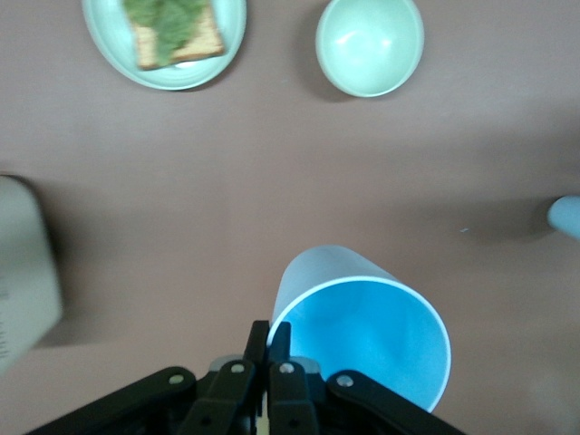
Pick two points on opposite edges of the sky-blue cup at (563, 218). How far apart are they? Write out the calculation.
Actual size: about 5.8 cm
Opposite edges: (563, 197), (563, 232)
Size in pixels = 232 - 197 = 35 px
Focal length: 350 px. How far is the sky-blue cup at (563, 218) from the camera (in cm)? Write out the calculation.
Distance from the camera = focal length * actual size / size in pixels = 350 * 5.8 / 35 = 58.0 cm
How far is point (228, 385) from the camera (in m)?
0.107
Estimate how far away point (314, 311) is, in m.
0.240
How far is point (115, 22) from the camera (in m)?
0.459
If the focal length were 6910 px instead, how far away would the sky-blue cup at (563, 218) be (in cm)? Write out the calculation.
Distance from the camera = focal length * actual size / size in pixels = 6910 * 5.8 / 35 = 1145.1 cm
